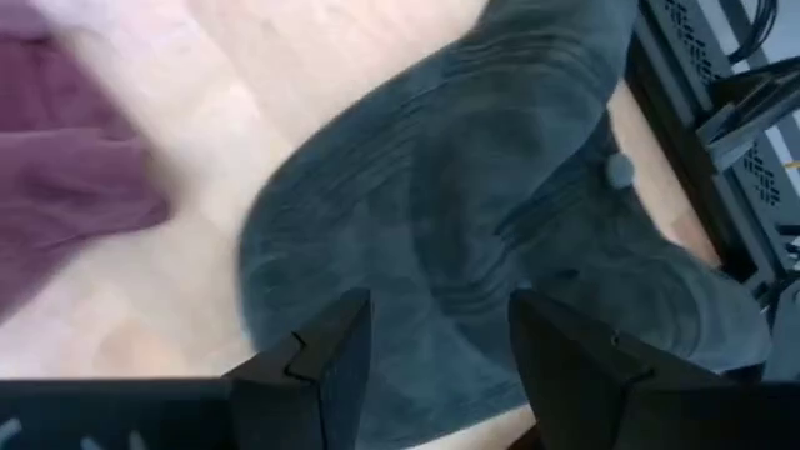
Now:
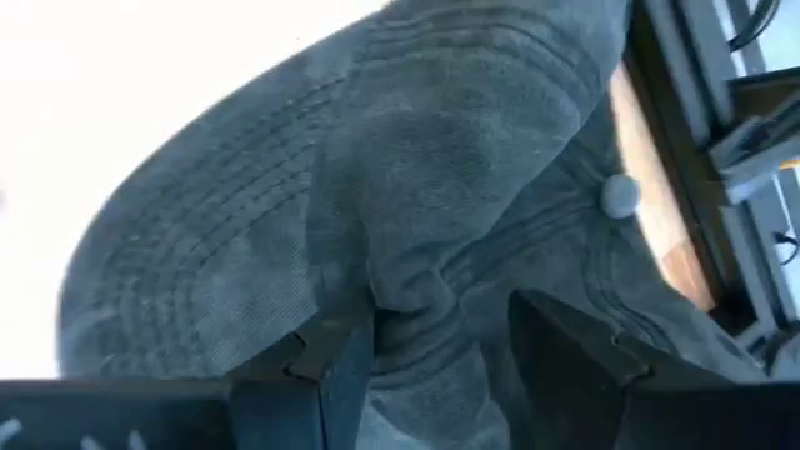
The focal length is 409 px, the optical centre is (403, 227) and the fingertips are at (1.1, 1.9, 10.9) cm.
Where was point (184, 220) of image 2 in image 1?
[321, 193]
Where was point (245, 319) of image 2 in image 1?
[366, 261]
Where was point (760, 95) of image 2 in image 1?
[732, 89]
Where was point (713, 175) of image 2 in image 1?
[701, 151]
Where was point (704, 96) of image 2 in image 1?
[687, 93]
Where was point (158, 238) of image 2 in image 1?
[304, 206]
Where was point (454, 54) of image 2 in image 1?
[517, 68]
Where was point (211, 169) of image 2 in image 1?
[339, 158]
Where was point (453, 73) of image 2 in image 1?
[516, 81]
